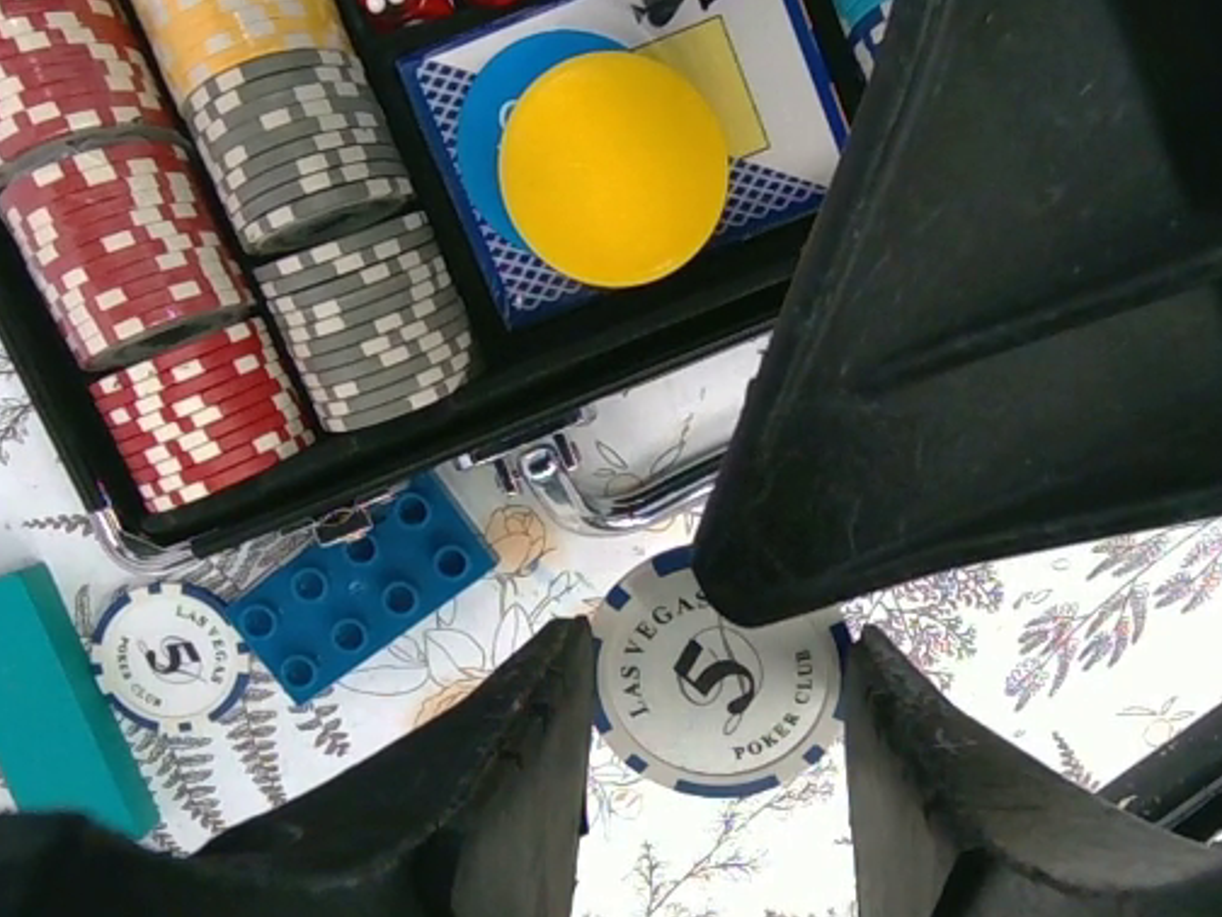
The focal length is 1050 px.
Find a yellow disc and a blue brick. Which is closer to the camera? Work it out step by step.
Yellow disc: pixel (612, 166), depth ≈ 22.6 cm
Blue brick: pixel (360, 588), depth ≈ 26.2 cm
Comparison: 22.6 < 26.2
Closer: yellow disc
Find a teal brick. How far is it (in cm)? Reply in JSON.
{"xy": [40, 695], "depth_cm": 25.8}
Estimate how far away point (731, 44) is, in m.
0.24
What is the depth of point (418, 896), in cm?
6.2
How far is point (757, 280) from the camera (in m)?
0.23
